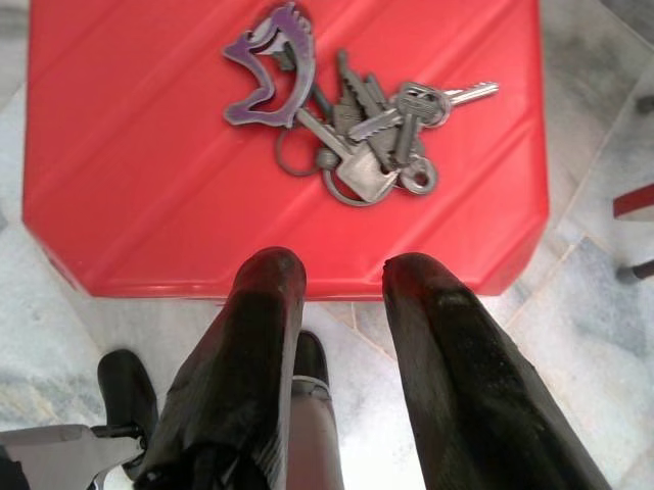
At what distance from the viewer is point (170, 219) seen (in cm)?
21.7

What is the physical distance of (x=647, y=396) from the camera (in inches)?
25.15

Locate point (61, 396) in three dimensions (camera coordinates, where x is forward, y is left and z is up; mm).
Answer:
(643, 410, -248)

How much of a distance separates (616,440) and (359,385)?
407mm

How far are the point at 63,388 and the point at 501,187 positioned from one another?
0.709 m

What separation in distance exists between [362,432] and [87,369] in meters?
0.439

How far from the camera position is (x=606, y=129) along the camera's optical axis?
0.672m

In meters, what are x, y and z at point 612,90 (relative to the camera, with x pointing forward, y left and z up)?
(0.677, -0.473, 0.243)

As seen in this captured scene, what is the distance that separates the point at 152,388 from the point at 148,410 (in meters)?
0.035

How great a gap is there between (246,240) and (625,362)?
2.278 ft

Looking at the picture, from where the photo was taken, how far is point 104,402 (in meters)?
0.610

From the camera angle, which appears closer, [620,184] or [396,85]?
[396,85]

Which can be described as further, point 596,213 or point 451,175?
point 596,213

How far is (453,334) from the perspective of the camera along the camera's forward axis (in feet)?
0.213

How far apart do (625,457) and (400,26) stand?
29.30 inches

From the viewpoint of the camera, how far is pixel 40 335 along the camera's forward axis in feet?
2.131

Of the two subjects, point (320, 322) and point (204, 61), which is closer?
point (204, 61)

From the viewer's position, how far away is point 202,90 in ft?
0.723

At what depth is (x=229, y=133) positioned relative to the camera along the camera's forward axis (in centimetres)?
21.8

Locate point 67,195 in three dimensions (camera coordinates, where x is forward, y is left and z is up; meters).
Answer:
(0.220, 0.137, 0.023)

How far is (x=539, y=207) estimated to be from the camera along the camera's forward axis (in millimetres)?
213
